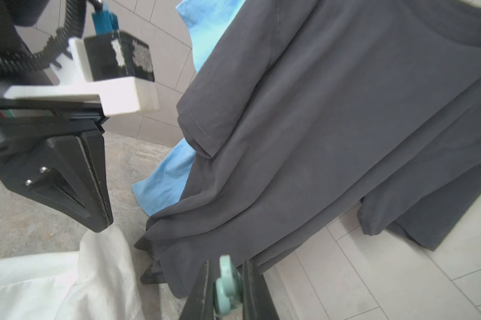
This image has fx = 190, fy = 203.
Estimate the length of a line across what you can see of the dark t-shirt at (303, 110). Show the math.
Real size ~ 31.0 cm
Edge pixels: (231, 23), (370, 190)
Size in the image = sqrt((370 - 231)**2 + (190 - 23)**2) = 217 px
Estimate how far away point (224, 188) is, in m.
0.360
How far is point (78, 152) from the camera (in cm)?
15.4
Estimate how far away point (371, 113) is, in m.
0.260
